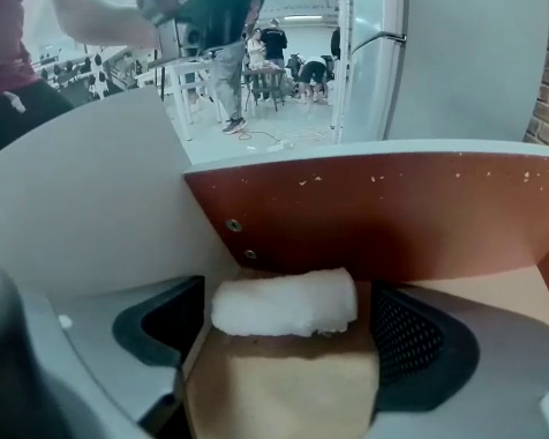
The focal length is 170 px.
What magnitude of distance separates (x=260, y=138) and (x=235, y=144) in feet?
0.837

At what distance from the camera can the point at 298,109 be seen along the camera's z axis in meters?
2.326

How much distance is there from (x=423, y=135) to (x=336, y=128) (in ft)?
2.805

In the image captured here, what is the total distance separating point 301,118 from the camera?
1.957m

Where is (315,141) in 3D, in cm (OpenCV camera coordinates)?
(36.1, -68.6, 142.1)

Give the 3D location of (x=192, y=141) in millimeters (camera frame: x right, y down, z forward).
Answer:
(-886, -806, 1650)

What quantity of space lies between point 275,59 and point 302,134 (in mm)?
1934

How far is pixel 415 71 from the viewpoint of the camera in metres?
0.232

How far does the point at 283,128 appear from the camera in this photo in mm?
1713

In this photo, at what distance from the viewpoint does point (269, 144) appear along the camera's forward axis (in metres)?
1.426

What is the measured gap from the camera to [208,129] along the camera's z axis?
1.876 metres

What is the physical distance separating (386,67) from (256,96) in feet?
9.919

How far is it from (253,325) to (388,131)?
478mm

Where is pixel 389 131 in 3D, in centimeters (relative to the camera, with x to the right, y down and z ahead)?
(28.5, -21.4, 34.8)

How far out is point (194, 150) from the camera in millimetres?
1475

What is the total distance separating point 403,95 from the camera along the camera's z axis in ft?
0.918

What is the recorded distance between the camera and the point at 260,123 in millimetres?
1923

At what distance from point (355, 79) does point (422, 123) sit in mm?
296
